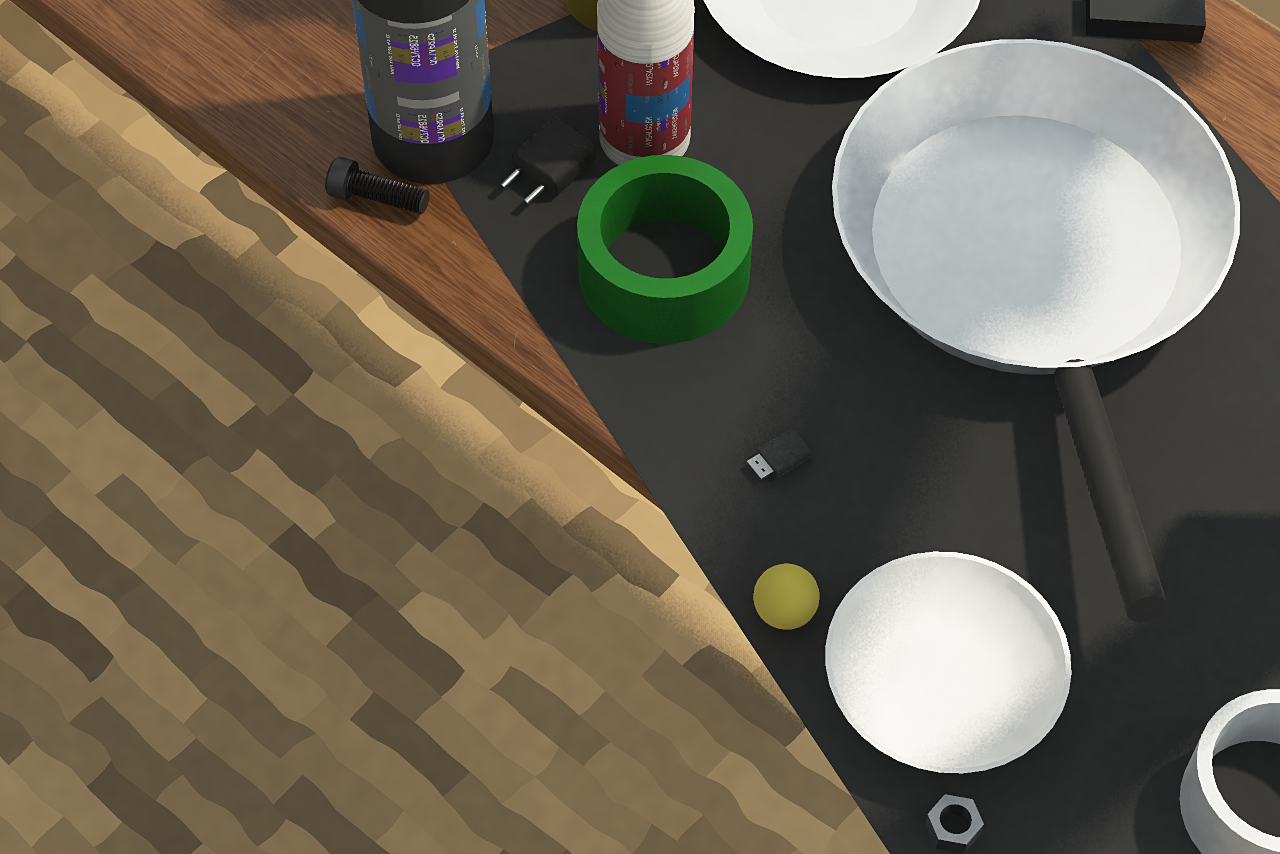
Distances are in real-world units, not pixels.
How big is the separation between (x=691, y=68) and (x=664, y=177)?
6.7 centimetres

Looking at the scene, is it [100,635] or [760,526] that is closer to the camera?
[760,526]

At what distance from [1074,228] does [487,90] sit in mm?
364

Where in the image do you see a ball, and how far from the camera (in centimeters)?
[786, 596], 136.4 centimeters

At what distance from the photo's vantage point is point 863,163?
1.527 meters

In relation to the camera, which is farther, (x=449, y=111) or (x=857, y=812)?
(x=857, y=812)

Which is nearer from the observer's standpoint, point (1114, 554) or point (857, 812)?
point (1114, 554)

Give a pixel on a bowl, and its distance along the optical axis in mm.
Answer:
(948,662), 1377 mm

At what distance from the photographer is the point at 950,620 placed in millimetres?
1390

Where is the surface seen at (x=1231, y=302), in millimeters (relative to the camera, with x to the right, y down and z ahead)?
(352, -74, 1506)

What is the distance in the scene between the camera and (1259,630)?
139.3cm

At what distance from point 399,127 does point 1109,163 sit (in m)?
0.435

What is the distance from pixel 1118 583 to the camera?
4.387 ft

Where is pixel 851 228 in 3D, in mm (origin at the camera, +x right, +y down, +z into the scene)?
(125, -117, 1494)

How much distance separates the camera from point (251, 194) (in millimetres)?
2519

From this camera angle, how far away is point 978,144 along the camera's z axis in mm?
1562

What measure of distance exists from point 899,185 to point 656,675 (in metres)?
0.804

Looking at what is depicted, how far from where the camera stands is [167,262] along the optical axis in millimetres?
2476

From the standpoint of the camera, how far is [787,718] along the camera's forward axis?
2.224m
